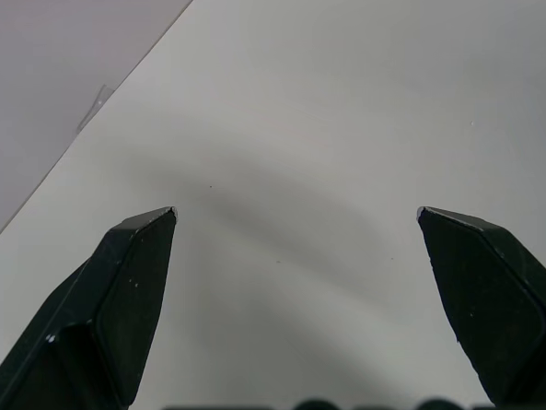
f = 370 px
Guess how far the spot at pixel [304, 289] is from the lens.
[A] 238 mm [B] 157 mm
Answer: [B]
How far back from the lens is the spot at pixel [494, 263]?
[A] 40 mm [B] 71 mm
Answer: [B]
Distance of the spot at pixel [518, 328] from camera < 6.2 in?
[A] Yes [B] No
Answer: [A]
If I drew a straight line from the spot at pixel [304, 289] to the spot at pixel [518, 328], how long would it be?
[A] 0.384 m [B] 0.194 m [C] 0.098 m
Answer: [C]
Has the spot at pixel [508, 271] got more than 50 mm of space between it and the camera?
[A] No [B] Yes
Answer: [B]
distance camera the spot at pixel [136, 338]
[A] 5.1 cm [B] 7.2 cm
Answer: [B]
